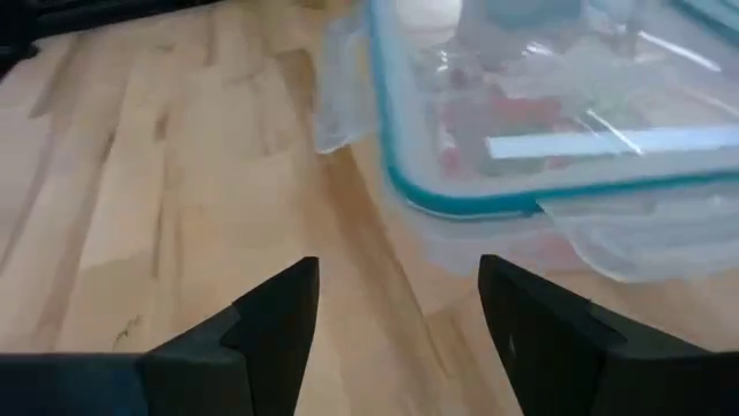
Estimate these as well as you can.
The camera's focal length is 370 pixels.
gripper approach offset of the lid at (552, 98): 19.1 centimeters
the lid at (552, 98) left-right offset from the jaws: right 12.7 centimeters
